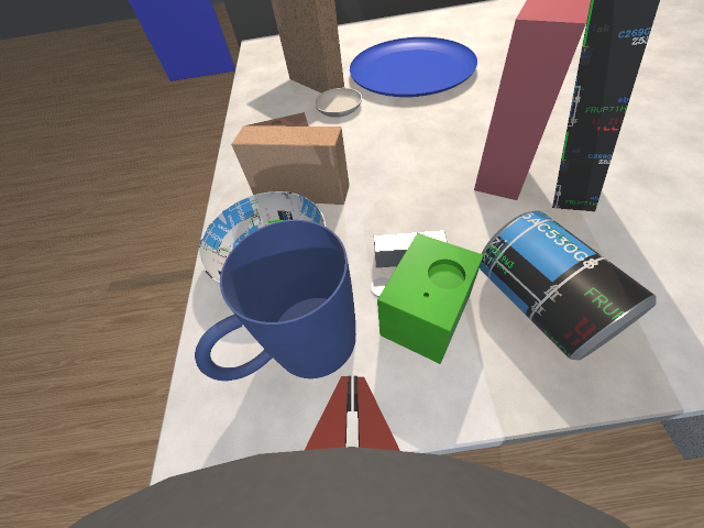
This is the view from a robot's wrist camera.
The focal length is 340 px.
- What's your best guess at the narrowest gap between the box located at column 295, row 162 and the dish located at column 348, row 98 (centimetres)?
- ~15.4 cm
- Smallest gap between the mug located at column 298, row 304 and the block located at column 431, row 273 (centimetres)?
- ~1.8 cm
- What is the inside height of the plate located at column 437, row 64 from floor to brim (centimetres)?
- ~1.4 cm
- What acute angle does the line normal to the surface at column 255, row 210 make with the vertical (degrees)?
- ~65°
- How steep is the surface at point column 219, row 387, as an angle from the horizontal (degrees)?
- ~0°
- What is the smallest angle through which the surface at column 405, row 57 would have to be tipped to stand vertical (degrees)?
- ~90°
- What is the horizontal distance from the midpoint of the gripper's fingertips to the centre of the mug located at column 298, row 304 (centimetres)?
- ~10.3 cm
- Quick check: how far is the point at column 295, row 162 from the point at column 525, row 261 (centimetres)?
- ~25.7 cm
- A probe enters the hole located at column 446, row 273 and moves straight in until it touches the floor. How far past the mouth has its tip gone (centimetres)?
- ~0.7 cm
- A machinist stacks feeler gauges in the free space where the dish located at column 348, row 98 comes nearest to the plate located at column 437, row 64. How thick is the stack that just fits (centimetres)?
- ~1.4 cm
